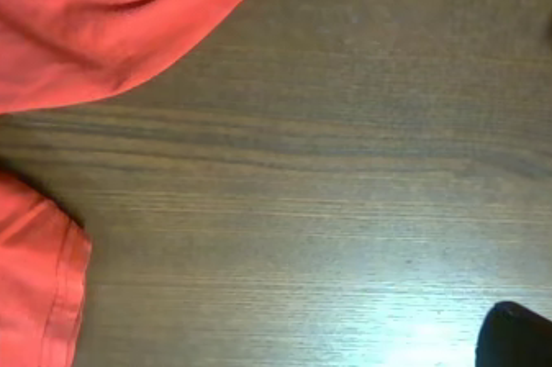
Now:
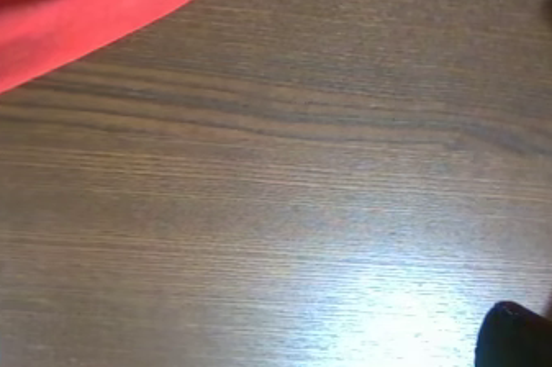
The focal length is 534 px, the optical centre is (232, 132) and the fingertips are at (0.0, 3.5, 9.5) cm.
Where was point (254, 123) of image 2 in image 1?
[265, 158]
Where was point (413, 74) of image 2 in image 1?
[420, 104]
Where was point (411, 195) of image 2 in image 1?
[425, 223]
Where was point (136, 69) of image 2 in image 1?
[149, 109]
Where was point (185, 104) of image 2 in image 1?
[196, 142]
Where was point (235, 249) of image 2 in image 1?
[251, 282]
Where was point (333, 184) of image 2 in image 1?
[346, 214]
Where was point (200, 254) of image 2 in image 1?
[217, 288]
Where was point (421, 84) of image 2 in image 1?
[429, 113]
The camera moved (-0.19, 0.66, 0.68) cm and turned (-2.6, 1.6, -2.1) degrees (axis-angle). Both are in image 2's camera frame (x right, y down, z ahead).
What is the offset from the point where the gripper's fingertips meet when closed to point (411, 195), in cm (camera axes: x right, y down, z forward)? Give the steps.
Match in image 1: (425, 223)
Lens distortion: small
Corrected for the turn = (425, 223) rotated by (2.6, -1.6, 2.1) degrees = (404, 204)
Shift in y = 204 − 195 = 9 px, too small to triangulate
Estimated depth ≈ 31.9 cm
Right of the camera = (x − centre x) × depth ÷ focal length = (411 − 232) × 31.9 ÷ 534 = 10.7 cm
Down from the camera = (y − centre y) × depth ÷ focal length = (195 − 132) × 31.9 ÷ 534 = 3.8 cm
From the fingertips = (right, down, depth) − fingertips = (10.7, 3.8, 31.9) − (0.0, 3.5, 9.5) = (10.7, 0.3, 22.4) cm
Would the fingertips close on that exact spot? no
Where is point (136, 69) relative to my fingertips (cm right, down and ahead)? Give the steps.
Match in image 1: (149, 109)
Lens distortion: small, but the shift is too small to rely on once the turn is undone
Estimated depth ≈ 29.6 cm
Right of the camera = (x − centre x) × depth ÷ focal length = (136 − 232) × 29.6 ÷ 534 = -5.3 cm
Down from the camera = (y − centre y) × depth ÷ focal length = (69 − 132) × 29.6 ÷ 534 = -3.5 cm
From the fingertips = (right, down, depth) − fingertips = (-5.3, -3.5, 29.6) − (0.0, 3.5, 9.5) = (-5.3, -7.0, 20.1) cm
Would the fingertips close on that exact spot? no
